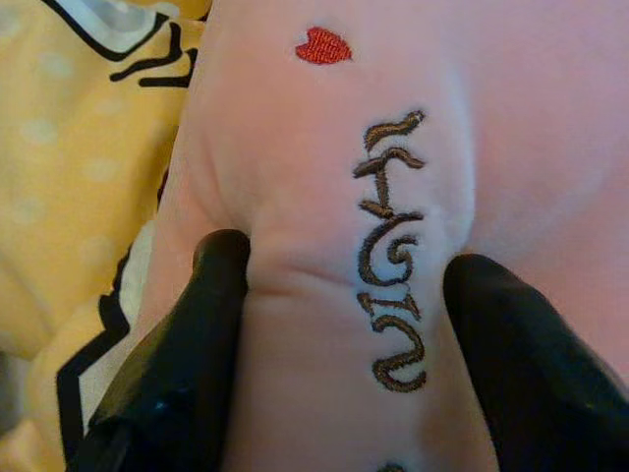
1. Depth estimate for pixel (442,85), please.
Roughly 8.5 cm.
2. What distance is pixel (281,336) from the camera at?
7.7 cm, roughly.
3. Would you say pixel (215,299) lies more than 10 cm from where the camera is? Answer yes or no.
no
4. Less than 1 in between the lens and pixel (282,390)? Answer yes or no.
no
